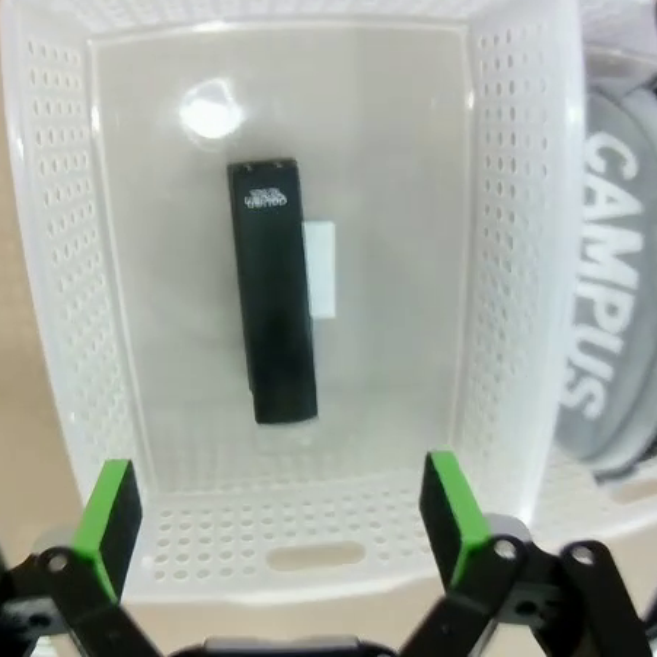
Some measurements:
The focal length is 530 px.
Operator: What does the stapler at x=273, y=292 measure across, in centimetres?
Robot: About 2.9 centimetres.
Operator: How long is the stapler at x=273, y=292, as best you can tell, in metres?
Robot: About 0.112 metres.
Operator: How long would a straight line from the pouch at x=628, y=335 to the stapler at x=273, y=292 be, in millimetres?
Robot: About 177 millimetres.
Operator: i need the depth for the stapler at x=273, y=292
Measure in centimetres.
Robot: About 21.9 centimetres.
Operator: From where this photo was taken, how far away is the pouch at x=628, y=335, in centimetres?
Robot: About 22.2 centimetres.
